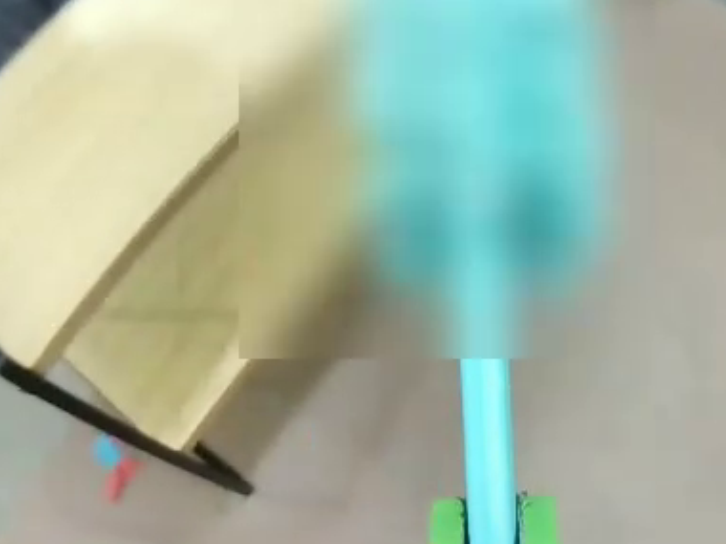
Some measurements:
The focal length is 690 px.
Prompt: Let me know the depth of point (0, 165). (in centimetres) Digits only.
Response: 37

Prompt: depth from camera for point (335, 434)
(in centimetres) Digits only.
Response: 61

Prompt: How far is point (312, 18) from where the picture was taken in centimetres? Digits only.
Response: 37

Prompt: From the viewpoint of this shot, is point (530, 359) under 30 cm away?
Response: no

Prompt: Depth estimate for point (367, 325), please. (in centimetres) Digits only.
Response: 66

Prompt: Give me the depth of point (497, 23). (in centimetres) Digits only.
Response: 14

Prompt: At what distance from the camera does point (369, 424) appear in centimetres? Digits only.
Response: 61

